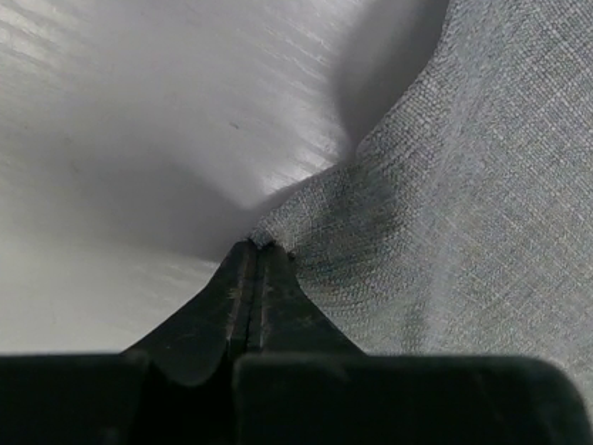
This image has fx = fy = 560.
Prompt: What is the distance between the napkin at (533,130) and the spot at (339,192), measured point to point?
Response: About 5.3 cm

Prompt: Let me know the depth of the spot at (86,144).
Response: About 12.3 cm

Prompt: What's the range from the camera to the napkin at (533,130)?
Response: About 14.4 cm

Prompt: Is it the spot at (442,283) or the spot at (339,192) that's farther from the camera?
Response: The spot at (442,283)

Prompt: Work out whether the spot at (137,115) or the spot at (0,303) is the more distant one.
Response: The spot at (0,303)

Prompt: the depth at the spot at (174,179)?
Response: About 13.3 cm

